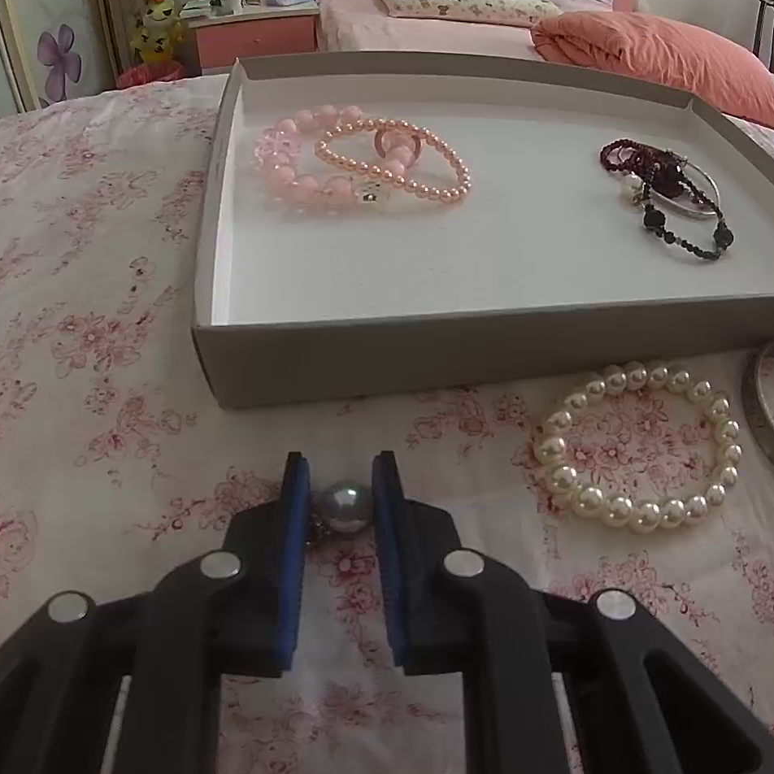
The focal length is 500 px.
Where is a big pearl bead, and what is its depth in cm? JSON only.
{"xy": [345, 503], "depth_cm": 11.8}
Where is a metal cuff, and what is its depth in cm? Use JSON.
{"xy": [751, 404], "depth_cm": 13.6}
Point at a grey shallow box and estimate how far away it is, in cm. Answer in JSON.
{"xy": [539, 276], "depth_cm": 17.8}
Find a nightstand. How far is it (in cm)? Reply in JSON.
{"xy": [259, 30], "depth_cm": 151.2}
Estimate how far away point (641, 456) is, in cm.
13.2
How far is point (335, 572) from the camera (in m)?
0.113
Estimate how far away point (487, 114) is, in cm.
26.3
